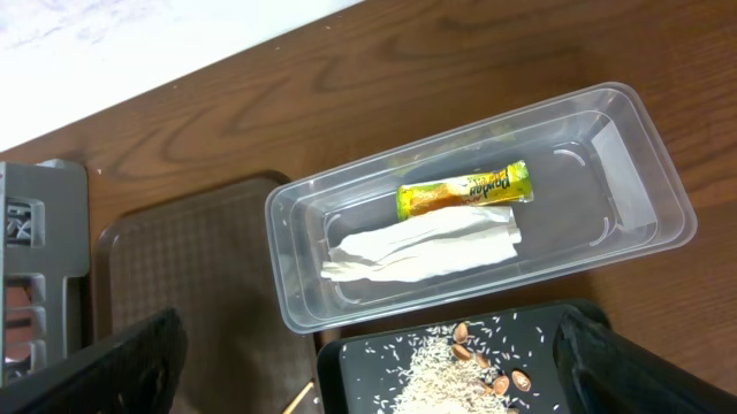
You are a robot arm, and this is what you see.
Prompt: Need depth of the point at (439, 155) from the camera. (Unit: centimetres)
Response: The camera is 36.7 cm from the point at (439, 155).

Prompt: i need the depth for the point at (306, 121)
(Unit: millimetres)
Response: It's 462 mm away.

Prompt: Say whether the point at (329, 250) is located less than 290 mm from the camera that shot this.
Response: No.

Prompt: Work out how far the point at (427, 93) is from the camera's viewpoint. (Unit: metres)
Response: Roughly 0.426 m.

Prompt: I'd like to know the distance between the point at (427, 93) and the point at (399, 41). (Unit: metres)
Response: About 0.078 m apart.

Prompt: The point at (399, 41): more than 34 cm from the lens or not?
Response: Yes.

